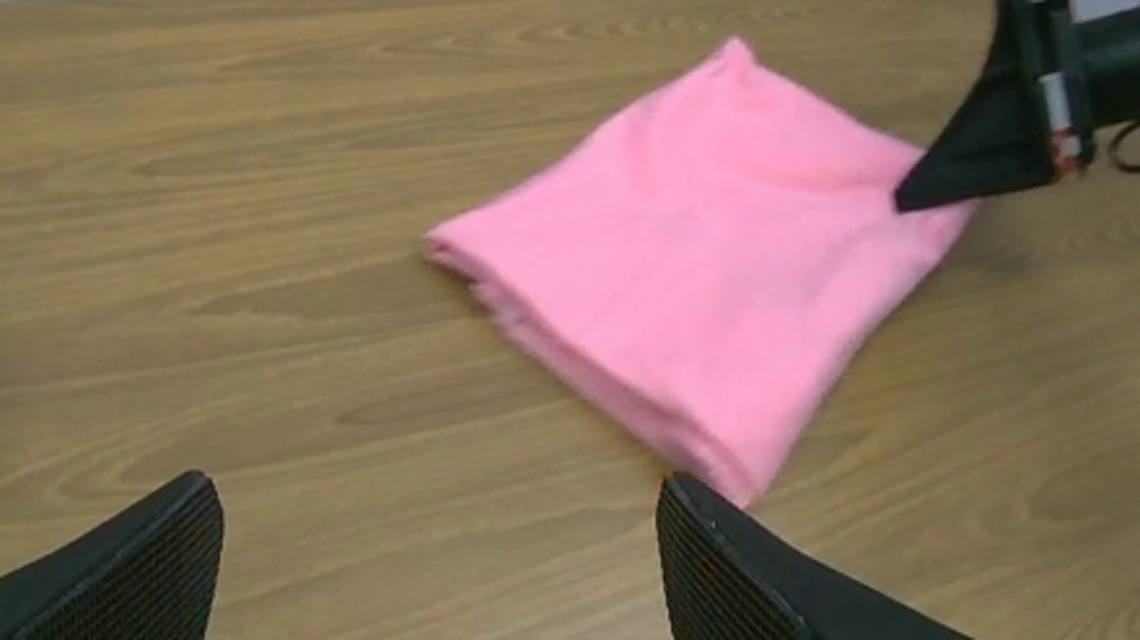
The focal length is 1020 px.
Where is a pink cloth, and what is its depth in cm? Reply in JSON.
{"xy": [695, 265], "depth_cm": 54.2}
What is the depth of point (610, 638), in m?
0.425
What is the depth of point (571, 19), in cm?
66.6
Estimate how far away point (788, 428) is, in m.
0.492
